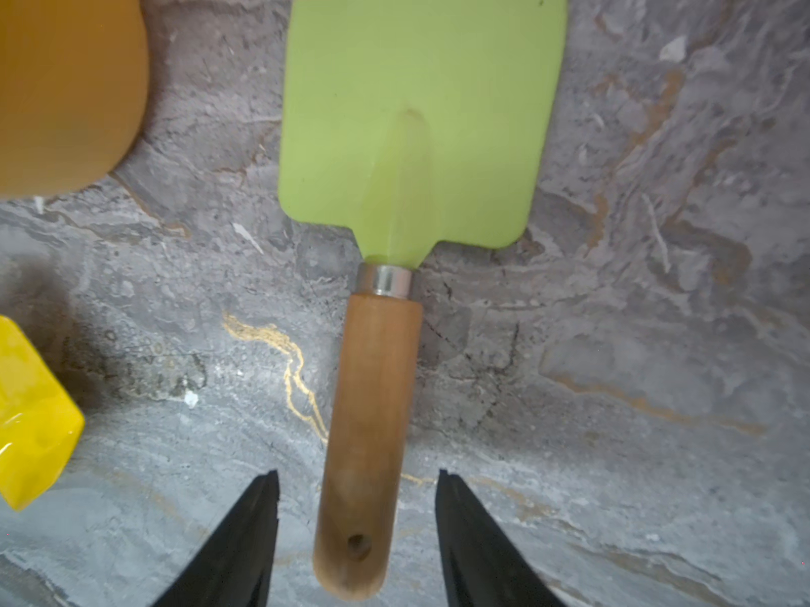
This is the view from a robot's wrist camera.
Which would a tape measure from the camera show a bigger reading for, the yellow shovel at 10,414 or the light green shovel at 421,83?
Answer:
the yellow shovel
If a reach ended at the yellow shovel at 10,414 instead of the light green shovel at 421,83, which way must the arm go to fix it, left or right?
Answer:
right
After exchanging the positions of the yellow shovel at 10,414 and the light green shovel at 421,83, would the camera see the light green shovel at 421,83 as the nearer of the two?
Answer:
no
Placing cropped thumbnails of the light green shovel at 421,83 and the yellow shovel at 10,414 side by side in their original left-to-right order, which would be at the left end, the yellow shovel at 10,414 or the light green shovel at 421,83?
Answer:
the yellow shovel
